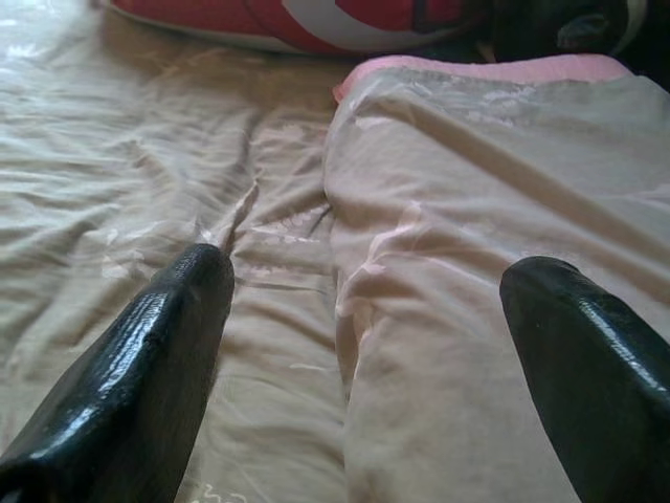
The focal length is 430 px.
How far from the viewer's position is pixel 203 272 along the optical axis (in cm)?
8.7

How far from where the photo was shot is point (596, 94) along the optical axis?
1.515 feet

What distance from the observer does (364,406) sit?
268 mm

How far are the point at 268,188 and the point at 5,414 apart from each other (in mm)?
306

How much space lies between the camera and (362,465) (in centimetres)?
24.8

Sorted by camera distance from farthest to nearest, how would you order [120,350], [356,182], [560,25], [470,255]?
[560,25]
[356,182]
[470,255]
[120,350]

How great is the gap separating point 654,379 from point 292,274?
1.159 ft

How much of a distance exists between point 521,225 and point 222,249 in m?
0.269

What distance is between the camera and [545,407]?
0.084m

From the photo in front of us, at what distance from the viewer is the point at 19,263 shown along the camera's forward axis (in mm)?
369

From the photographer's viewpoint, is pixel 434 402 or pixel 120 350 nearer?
pixel 120 350

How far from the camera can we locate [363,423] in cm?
26.2

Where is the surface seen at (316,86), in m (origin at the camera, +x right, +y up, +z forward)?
(-0.029, 0.245, 0.624)

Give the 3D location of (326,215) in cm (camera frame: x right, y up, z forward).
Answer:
(-1.1, 3.9, 46.3)

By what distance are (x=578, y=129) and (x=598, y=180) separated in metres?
0.090

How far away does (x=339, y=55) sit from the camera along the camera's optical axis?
2.145 feet

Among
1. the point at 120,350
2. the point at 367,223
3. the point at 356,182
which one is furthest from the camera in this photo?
the point at 356,182

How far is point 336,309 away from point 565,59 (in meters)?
0.436

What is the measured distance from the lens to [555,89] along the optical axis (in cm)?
47.1

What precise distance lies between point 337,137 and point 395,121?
0.235 ft

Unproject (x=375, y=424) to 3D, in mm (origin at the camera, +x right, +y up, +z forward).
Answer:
(23, -104, 249)

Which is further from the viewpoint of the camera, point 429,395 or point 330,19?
point 330,19

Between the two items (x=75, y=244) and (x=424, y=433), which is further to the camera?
(x=75, y=244)
